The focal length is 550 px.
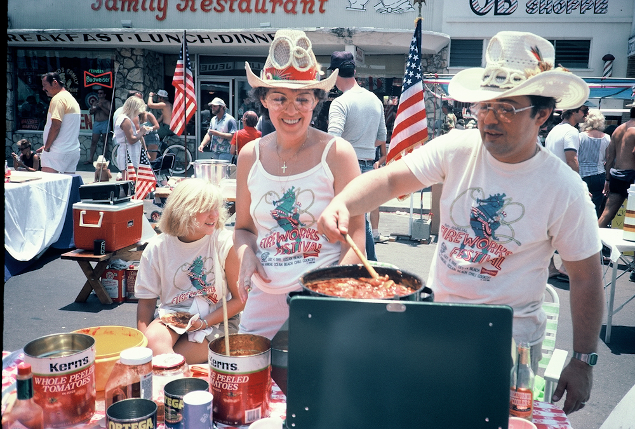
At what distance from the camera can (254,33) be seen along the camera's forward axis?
1481 centimetres

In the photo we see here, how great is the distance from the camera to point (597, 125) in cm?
775

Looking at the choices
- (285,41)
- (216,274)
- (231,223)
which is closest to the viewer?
(285,41)

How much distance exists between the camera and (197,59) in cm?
1666

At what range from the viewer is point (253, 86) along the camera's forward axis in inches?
93.7

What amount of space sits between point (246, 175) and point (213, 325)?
3.33ft

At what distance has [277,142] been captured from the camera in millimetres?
2373

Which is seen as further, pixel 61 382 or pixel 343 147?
pixel 343 147

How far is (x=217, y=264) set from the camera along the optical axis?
2846 mm

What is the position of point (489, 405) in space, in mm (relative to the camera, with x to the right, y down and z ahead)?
(372, 412, 1185)

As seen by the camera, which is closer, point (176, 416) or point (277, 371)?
point (176, 416)

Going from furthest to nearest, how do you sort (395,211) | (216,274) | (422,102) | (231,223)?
(395,211) → (231,223) → (422,102) → (216,274)

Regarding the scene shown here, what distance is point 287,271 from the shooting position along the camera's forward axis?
7.13 feet

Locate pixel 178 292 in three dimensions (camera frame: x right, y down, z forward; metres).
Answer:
(-0.78, 0.44, 3.06)

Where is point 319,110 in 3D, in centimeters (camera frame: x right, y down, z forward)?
(1, -49, 258)

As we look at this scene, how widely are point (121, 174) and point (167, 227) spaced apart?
7.12 m

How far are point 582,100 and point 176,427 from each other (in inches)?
65.7

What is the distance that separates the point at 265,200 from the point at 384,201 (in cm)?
52

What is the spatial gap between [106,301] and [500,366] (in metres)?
4.81

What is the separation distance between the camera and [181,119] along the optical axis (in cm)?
991

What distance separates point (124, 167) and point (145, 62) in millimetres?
7694

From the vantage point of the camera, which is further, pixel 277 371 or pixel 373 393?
pixel 277 371

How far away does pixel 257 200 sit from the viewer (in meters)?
2.28
